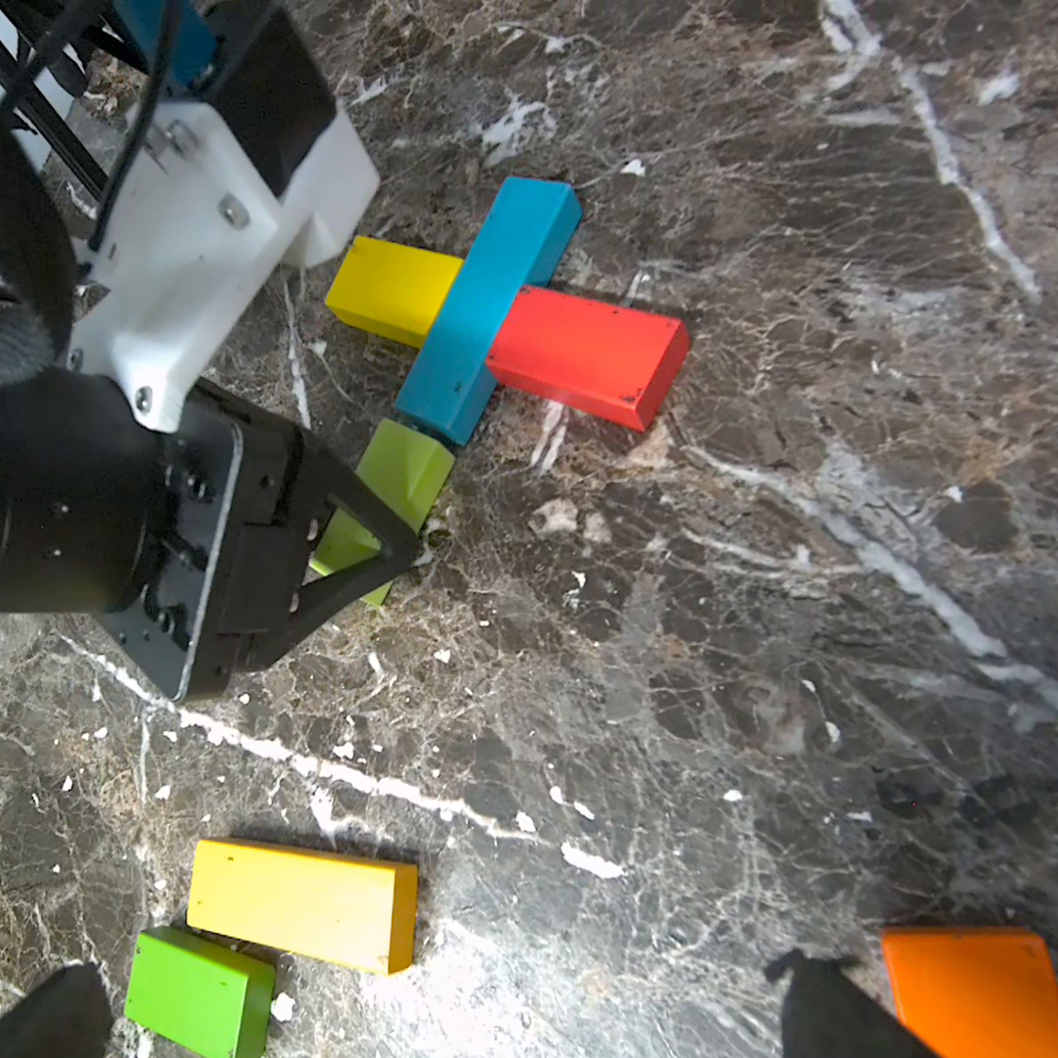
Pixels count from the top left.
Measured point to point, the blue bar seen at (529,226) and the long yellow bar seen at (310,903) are 232 millimetres apart.
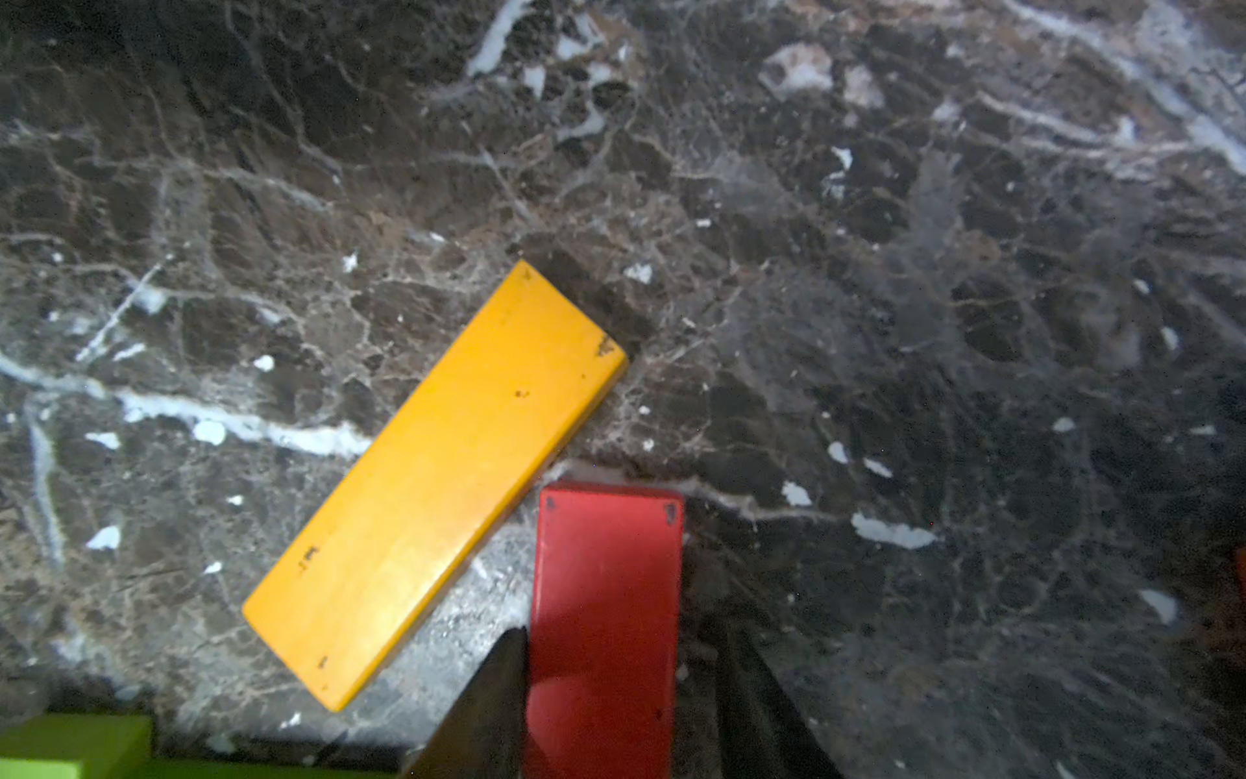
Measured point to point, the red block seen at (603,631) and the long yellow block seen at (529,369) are 50 millimetres apart.
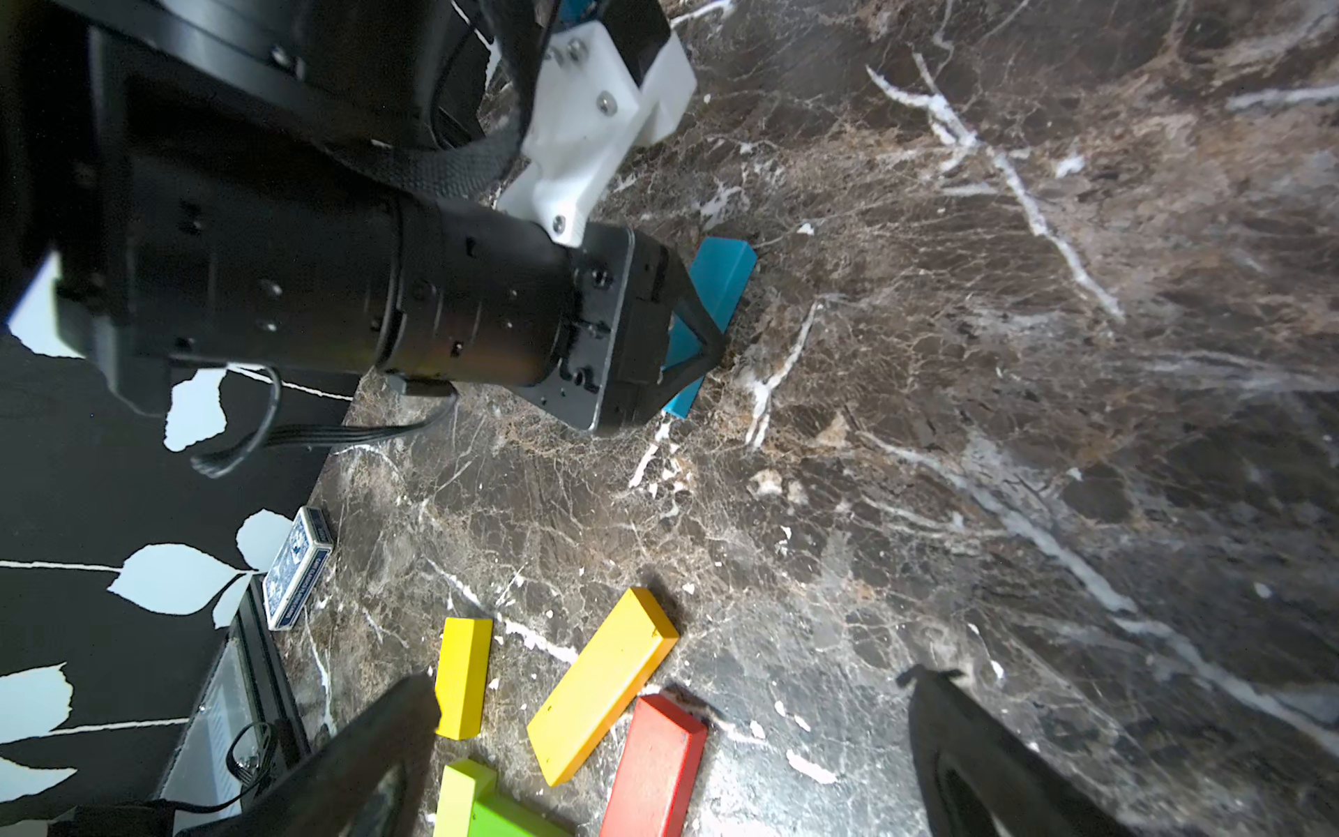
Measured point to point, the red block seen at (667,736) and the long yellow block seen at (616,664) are 37 millimetres apart.
